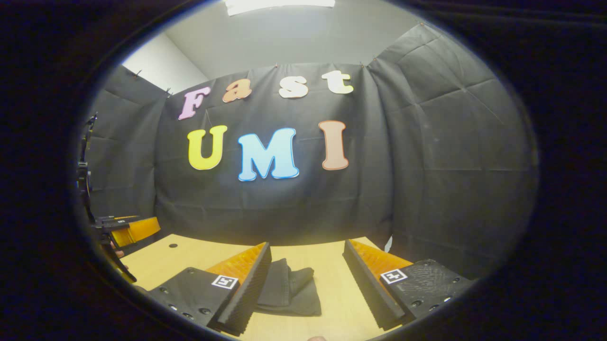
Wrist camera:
Euclidean the surface at (343, 276)–the surface at (328, 167): 24.1 in
camera depth of the surface at (357, 78): 35.1 in
the surface at (344, 189) observed depth: 33.0 in
the surface at (343, 276) distance to camera: 14.5 in
lens-to-surface at (205, 198) distance: 32.0 in
the surface at (212, 230) distance from lens: 31.1 in
line length the surface at (198, 128) to the surface at (344, 189): 43.1 in
